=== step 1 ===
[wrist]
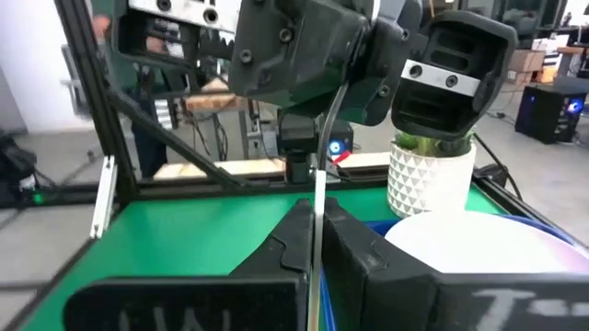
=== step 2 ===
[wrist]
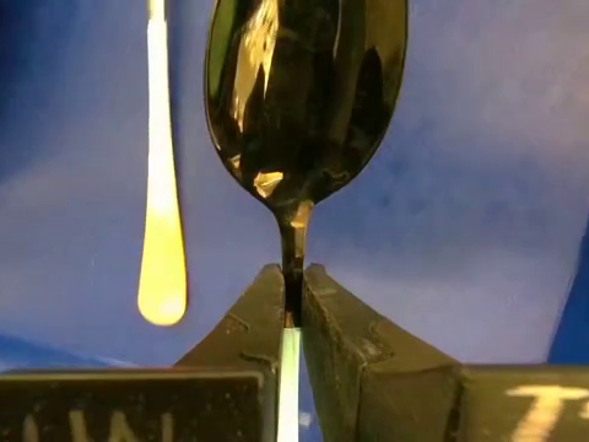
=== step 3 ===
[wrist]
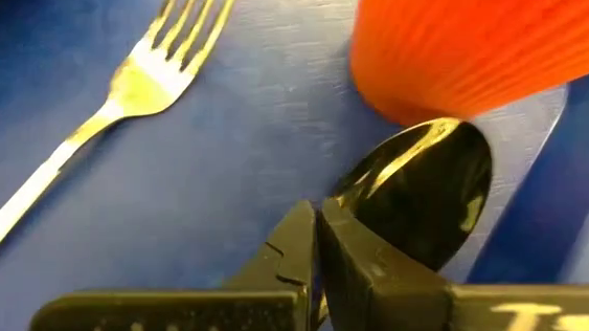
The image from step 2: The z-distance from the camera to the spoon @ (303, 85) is 4 in.
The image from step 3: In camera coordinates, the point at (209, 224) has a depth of 5 in.
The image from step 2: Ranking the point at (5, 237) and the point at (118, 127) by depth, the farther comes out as the point at (5, 237).
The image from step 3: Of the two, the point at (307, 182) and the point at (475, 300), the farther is the point at (307, 182).
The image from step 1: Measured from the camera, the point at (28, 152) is 24 in away.
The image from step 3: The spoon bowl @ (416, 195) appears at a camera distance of 4 in.
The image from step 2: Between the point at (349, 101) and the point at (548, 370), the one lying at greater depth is the point at (349, 101).
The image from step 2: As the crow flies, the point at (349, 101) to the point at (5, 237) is 7 in.
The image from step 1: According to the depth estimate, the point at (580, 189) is 81 in from the camera.
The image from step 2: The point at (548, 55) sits 4 in from the camera.
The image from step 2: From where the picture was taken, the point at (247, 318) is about 3 in away.
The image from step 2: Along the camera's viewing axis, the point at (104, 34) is 6 in out.
